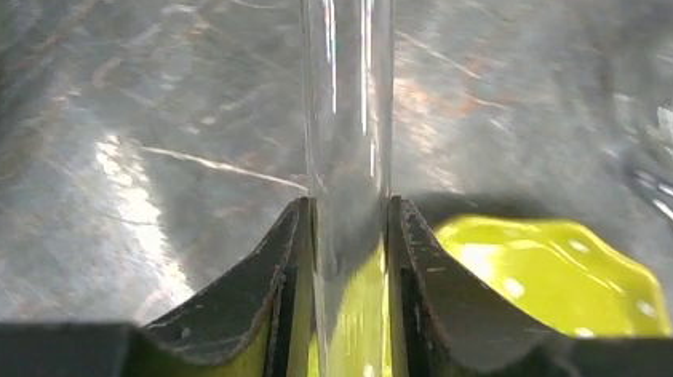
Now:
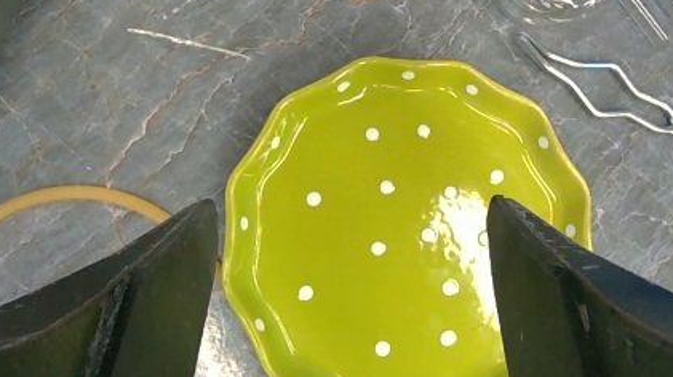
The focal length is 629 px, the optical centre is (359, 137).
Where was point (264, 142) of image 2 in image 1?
hidden
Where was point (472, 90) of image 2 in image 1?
[581, 248]
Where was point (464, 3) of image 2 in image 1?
[577, 118]
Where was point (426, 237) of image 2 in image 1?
out of view
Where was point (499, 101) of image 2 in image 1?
[609, 263]
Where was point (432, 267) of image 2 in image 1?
out of view
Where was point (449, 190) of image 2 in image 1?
hidden
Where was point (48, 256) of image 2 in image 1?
out of view
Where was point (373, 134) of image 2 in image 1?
hidden
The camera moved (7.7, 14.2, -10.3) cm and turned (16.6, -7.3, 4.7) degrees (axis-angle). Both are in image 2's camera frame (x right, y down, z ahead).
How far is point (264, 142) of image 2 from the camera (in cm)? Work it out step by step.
Same point in image 1: hidden, so can't triangulate
Depth ≈ 32.2 cm
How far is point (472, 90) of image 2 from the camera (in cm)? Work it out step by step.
Same point in image 1: (581, 248)
Lens distortion: small
Corrected for the turn = (581, 248) rotated by (-16.6, 7.3, -4.7) degrees = (723, 439)
Disparity in y = 439 - 90 = 349 px
Pixels from centre = 439 - 137 = 302 px
Depth = (focal length · move down - pixels from centre · move ahead) / disparity = (629 · 14.2 - 302 · (-10.3)) / 349 = (8931.8 - (-3110.6)) / 349 = 12042.4 / 349 = 34.5 cm
